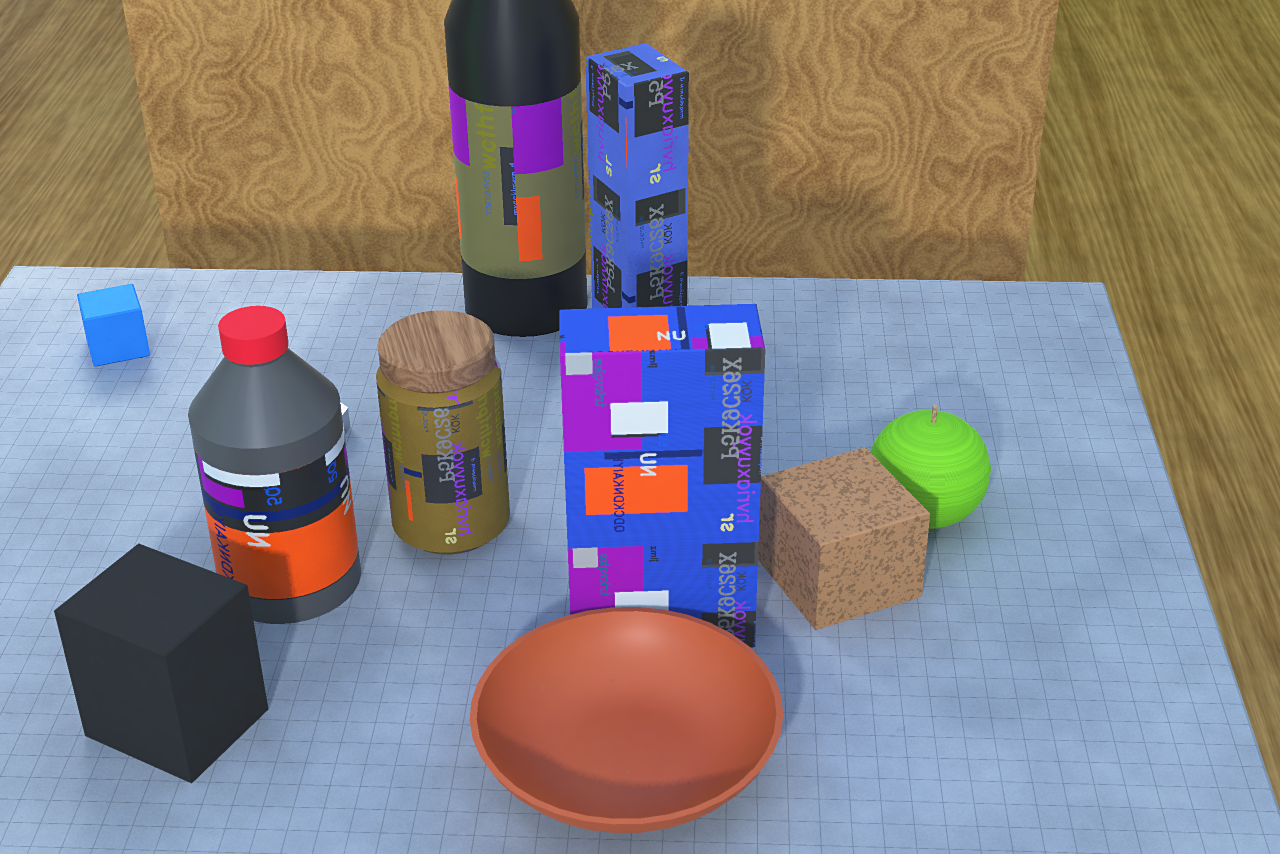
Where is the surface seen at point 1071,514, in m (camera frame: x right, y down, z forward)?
(0.224, 0.045, 0.938)

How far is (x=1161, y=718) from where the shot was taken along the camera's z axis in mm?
812

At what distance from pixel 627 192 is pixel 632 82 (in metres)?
0.06

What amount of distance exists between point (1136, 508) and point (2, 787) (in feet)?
1.87

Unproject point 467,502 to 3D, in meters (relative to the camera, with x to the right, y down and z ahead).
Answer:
(-0.085, 0.037, 0.892)

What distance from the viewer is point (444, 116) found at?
4.739ft

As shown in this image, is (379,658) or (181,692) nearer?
(181,692)

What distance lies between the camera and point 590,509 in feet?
2.64

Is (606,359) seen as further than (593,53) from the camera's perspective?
No

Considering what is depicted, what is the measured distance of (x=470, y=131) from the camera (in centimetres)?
102.2

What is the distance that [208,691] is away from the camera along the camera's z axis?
0.78 meters

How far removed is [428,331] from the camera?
0.88 meters

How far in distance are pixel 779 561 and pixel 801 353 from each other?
0.22 meters

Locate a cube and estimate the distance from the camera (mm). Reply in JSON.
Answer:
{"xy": [113, 324], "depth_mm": 1054}

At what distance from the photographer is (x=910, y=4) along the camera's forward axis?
54.10 inches

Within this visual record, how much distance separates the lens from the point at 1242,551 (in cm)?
199.4

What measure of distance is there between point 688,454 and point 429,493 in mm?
160

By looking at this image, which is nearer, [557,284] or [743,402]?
[743,402]
